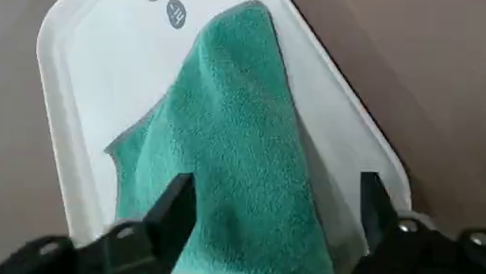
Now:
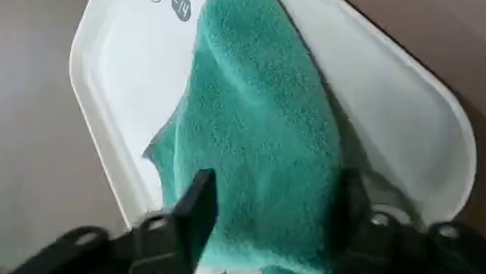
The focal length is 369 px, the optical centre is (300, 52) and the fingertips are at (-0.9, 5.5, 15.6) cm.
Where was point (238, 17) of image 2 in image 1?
[236, 45]
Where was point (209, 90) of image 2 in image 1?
[191, 103]
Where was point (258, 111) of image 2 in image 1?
[240, 136]
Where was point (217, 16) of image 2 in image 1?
[217, 37]
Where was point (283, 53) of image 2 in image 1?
[270, 91]
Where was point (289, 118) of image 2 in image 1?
[269, 150]
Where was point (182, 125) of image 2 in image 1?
[156, 128]
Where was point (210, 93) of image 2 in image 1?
[192, 106]
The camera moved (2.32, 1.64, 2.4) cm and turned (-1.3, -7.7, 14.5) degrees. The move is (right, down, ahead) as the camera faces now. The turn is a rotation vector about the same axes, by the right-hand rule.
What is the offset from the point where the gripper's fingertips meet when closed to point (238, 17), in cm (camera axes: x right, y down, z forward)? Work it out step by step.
Same point in image 1: (236, 45)
Lens distortion: small
Without the rotation = (236, 45) rotated by (1.3, 7.7, -14.5) degrees = (285, 47)
Parallax in x = 285 − 238 = 47 px
Pixels from centre = 285 − 300 = -15 px
Depth = (focal length × move right − pixels from centre × move ahead) / parallax = (369 × 2.32 − (-15) × 2.4) / 47 = (856.08 − (-36)) / 47 = 892.08 / 47 = 19.0 cm
Right of the camera = (x − centre x) × depth / focal length = (238 − 300) × 19.0 / 369 = -3.2 cm
Down from the camera = (y − centre y) × depth / focal length = (17 − 52) × 19.0 / 369 = -1.8 cm
Offset = (right, down, depth) − fingertips = (-3.2, -1.8, 19.0) − (-0.9, 5.5, 15.6) = (-2.3, -7.3, 3.4) cm
Is that point where the fingertips would close? no
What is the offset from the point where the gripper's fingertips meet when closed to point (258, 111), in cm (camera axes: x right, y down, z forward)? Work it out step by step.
Same point in image 1: (240, 136)
Lens distortion: small
Without the rotation = (240, 136) rotated by (1.3, 7.7, -14.5) degrees = (311, 133)
Parallax in x = 311 − 258 = 53 px
Pixels from centre = 311 − 300 = 11 px
Depth = (focal length × move right − pixels from centre × move ahead) / parallax = (369 × 2.32 − 11 × 2.4) / 53 = (856.08 − 26.4) / 53 = 829.68 / 53 = 15.7 cm
Right of the camera = (x − centre x) × depth / focal length = (258 − 300) × 15.7 / 369 = -1.8 cm
Down from the camera = (y − centre y) × depth / focal length = (111 − 52) × 15.7 / 369 = 2.5 cm
Offset = (right, down, depth) − fingertips = (-1.8, 2.5, 15.7) − (-0.9, 5.5, 15.6) = (-0.9, -3.0, 0.1) cm
Is that point where the fingertips would close? no
